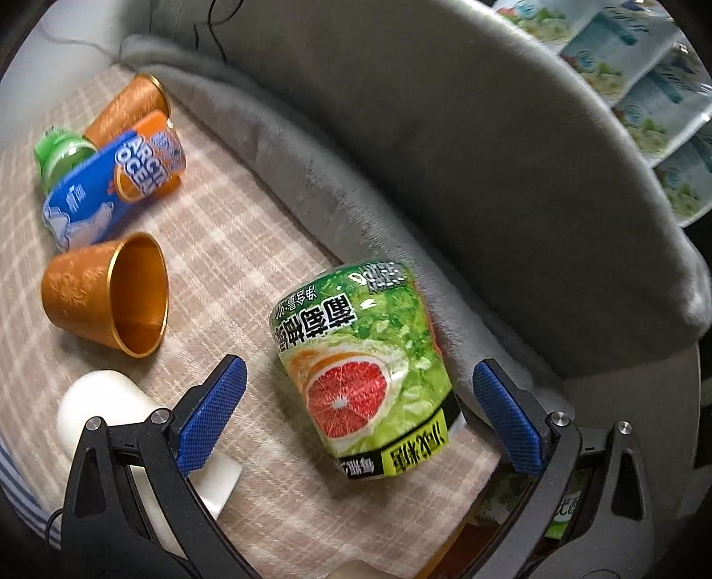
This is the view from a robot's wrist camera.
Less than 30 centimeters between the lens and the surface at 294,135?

yep

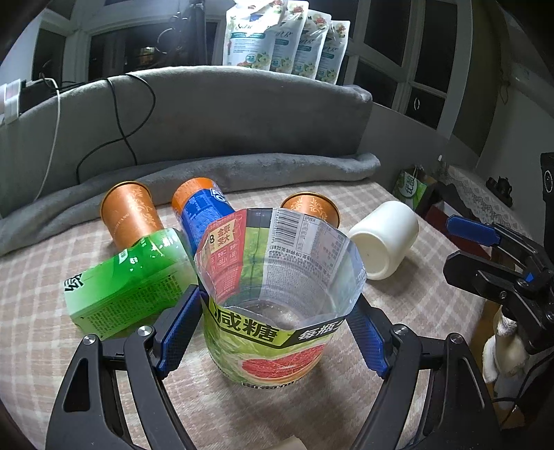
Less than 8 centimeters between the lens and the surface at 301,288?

nope

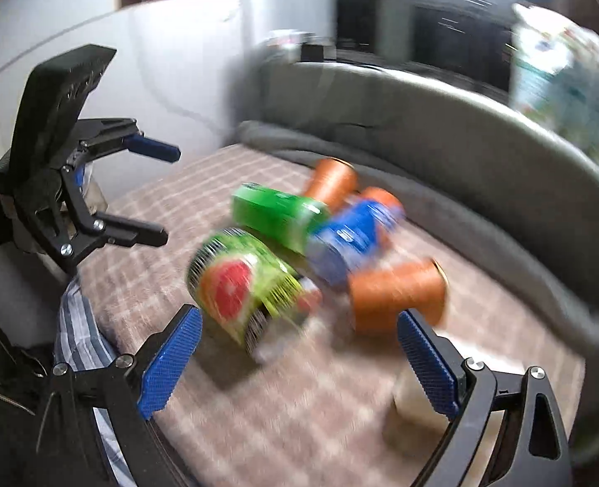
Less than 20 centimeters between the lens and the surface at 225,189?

nope

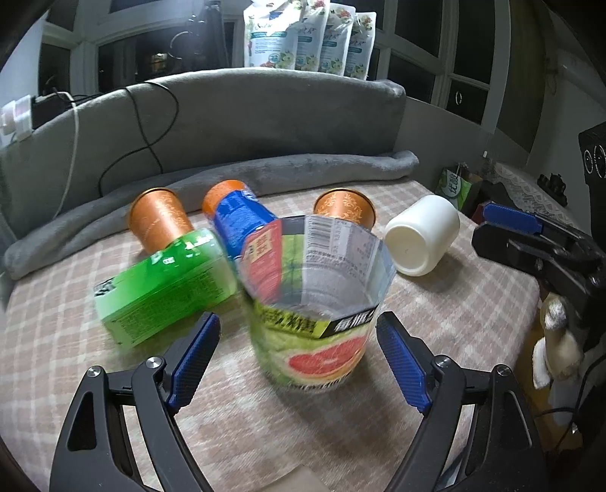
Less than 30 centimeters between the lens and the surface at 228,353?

yep

